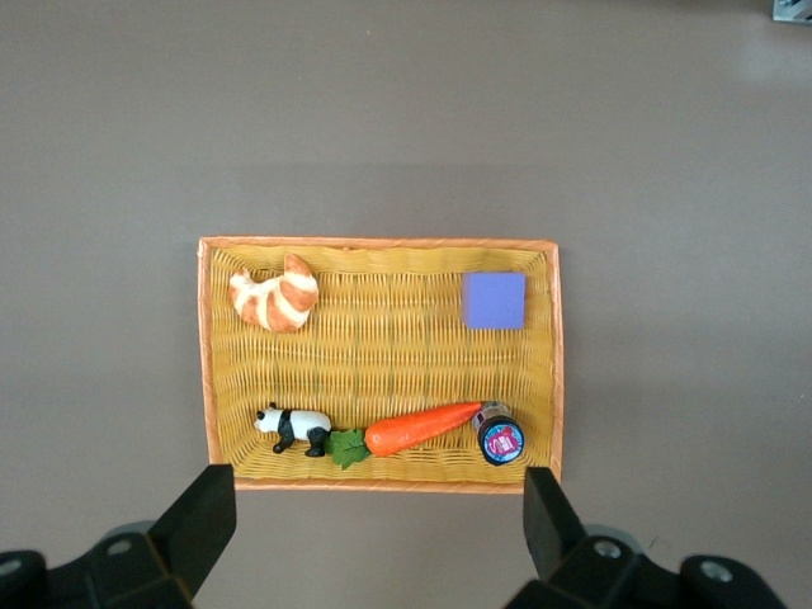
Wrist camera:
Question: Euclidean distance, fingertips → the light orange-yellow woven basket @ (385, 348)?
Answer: ~43.9cm

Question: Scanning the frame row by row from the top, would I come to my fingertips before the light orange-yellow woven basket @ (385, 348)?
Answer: no

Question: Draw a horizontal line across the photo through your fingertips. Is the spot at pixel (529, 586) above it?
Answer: no

